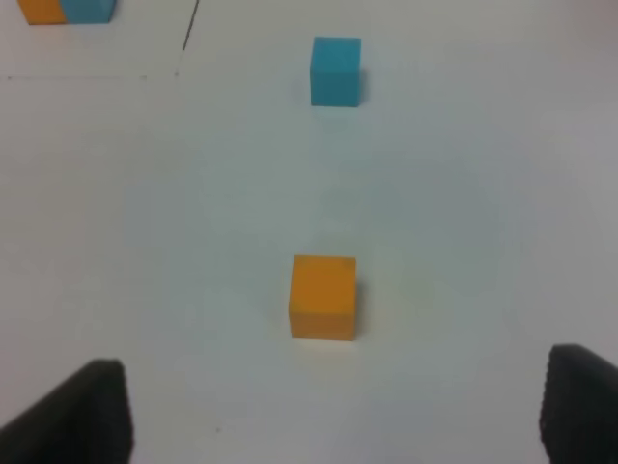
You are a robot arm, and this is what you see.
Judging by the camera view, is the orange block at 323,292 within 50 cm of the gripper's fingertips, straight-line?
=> Yes.
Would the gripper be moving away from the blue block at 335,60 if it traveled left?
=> Yes.
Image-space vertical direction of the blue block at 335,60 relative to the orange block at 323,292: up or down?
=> Up.
